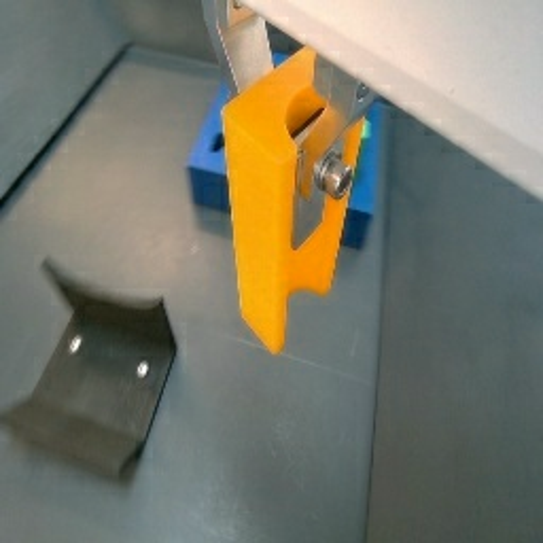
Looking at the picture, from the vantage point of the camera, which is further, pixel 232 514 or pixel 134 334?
pixel 134 334

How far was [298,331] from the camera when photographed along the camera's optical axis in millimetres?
365

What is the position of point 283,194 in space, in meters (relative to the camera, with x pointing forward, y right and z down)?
(0.117, 0.006, -0.020)

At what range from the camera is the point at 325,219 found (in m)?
0.157

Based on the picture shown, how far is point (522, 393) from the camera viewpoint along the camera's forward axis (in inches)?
9.31

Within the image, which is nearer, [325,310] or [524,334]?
[524,334]

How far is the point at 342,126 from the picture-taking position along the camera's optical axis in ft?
0.365

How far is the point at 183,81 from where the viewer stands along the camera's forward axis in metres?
0.573

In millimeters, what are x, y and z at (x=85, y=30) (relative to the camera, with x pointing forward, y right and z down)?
(561, -307, -309)

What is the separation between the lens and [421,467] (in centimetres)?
26.5

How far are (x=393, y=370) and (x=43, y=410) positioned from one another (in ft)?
1.093

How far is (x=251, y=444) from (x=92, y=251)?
10.33 inches

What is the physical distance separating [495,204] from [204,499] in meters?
0.344

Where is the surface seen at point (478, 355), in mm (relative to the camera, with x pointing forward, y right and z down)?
(271, 176, 52)

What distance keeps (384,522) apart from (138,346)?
26.0 centimetres

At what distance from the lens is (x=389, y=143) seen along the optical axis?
512 millimetres

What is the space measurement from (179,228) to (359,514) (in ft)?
1.022

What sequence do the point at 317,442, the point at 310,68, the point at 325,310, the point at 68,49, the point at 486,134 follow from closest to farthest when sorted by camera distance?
1. the point at 486,134
2. the point at 310,68
3. the point at 317,442
4. the point at 325,310
5. the point at 68,49

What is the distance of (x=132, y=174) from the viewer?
466 mm

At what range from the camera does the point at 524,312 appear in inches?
10.18

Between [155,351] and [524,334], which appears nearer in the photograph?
[524,334]

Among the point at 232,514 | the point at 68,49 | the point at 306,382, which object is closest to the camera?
the point at 232,514

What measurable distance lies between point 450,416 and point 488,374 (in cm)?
3.9
